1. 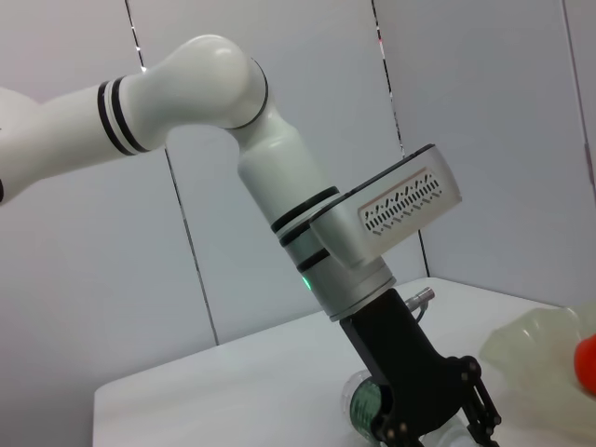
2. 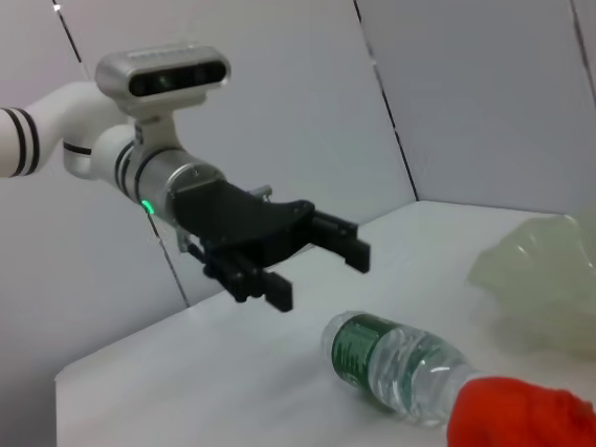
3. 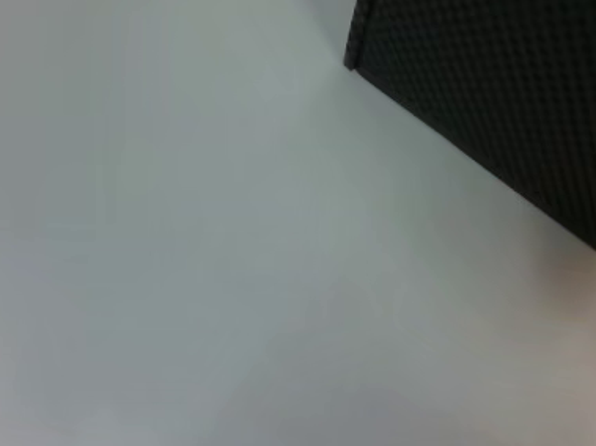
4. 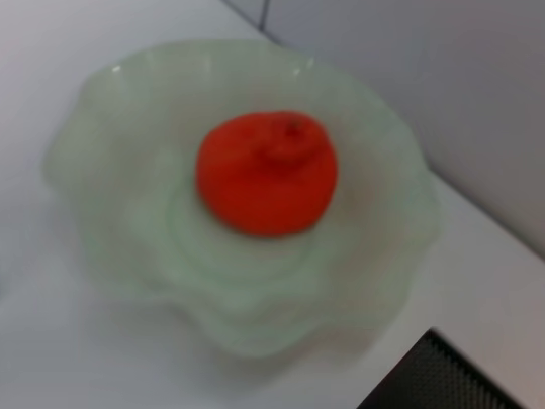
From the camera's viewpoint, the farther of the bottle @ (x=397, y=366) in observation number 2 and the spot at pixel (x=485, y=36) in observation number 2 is the spot at pixel (x=485, y=36) in observation number 2.
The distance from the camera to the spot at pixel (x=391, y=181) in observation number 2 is 102.4 centimeters.
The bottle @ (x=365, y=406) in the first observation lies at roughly 49.9 centimeters from the camera.
